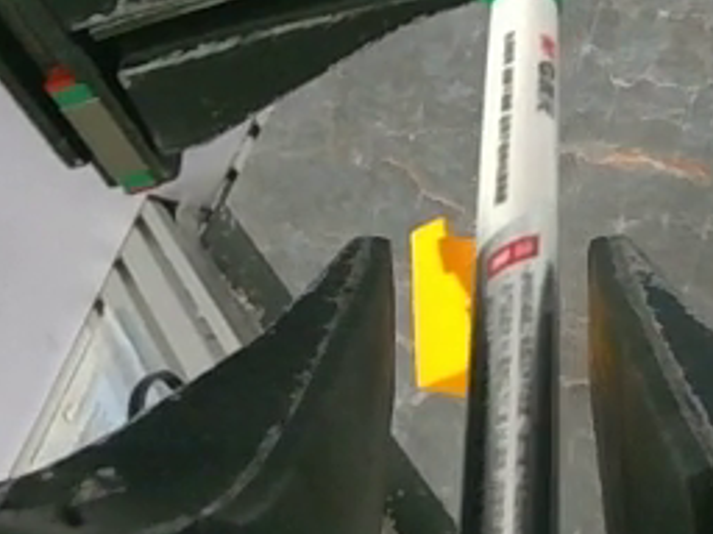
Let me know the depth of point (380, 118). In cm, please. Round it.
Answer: About 57 cm.
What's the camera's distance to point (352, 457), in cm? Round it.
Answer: It's roughly 10 cm from the lens.
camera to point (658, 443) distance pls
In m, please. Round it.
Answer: It's roughly 0.09 m from the lens.
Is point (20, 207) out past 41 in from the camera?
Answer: No.
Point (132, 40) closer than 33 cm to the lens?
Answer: Yes.
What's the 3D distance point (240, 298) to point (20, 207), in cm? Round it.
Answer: 16 cm
